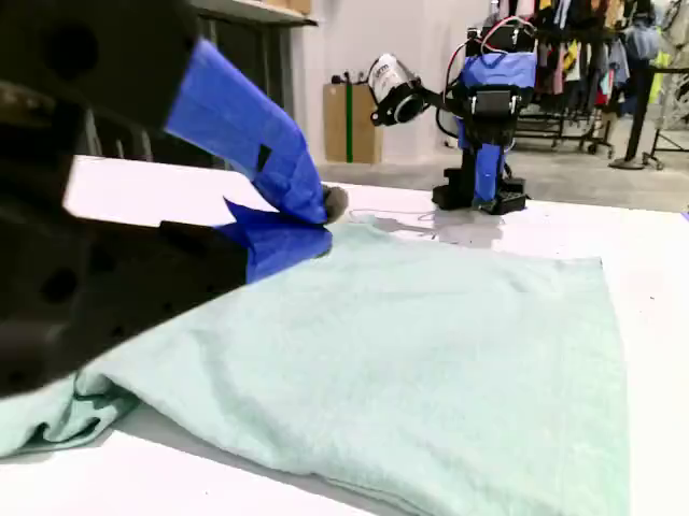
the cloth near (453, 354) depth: 0.215 metres.
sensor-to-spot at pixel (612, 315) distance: 0.257 metres.
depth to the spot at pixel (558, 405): 0.186 metres.
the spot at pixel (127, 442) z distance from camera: 0.162 metres.
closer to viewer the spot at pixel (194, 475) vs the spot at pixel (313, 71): The spot at pixel (194, 475).
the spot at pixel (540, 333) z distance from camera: 0.236 metres.
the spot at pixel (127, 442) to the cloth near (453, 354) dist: 0.134 metres.
